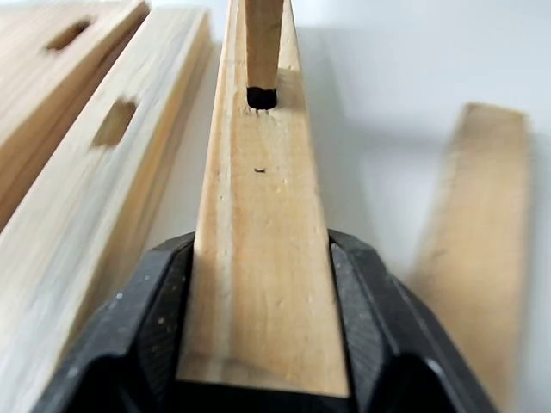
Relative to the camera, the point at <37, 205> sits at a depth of 0.09 m.
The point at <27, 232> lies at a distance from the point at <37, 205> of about 0.01 m.
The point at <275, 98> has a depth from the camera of 0.11 m.
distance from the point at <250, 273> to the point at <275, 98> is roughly 0.07 m
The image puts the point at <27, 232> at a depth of 0.08 m.
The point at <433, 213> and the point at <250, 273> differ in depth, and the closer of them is the point at <250, 273>.
